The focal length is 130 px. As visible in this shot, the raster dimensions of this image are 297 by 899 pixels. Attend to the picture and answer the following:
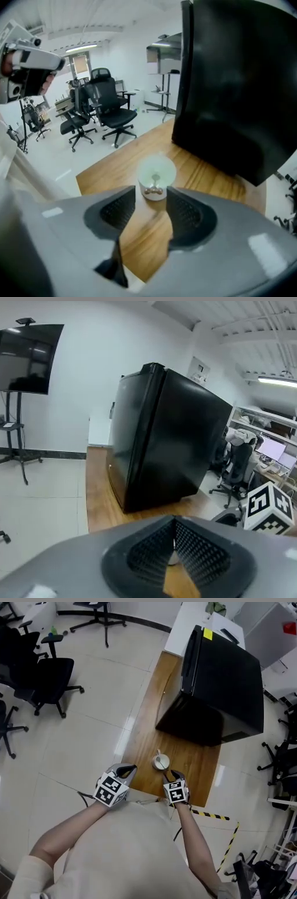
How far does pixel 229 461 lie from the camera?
5.934ft

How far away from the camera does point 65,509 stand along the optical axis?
3.696 feet

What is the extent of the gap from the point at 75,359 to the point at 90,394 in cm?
54.4

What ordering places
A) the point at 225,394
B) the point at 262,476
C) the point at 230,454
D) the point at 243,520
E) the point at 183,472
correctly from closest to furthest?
the point at 243,520 < the point at 183,472 < the point at 262,476 < the point at 230,454 < the point at 225,394

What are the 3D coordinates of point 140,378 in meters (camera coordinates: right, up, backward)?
(-0.027, 0.201, -0.334)

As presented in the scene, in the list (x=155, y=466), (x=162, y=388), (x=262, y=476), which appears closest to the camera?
(x=162, y=388)

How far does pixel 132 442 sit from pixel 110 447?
279mm

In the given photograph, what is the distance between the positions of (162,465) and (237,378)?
3.695 meters

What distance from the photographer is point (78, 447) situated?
197.0 cm

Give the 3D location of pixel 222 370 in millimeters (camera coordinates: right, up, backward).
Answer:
(1502, 1726, -2159)

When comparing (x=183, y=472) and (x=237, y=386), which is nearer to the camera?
(x=183, y=472)

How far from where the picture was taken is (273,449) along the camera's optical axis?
1718 mm

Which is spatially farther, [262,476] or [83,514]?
[262,476]

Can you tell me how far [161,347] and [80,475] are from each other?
7.504ft

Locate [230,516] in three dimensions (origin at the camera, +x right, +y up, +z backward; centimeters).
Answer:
(18.4, -15.5, -22.6)

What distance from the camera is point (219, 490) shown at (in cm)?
192.3

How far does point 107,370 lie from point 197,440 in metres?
1.847

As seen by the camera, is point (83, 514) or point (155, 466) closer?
point (155, 466)

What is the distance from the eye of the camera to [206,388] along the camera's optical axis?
85.90 inches

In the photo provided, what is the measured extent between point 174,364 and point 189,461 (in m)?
2.078

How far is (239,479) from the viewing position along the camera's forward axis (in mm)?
1490

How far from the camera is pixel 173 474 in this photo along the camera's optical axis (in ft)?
1.474

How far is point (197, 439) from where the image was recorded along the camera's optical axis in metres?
0.427
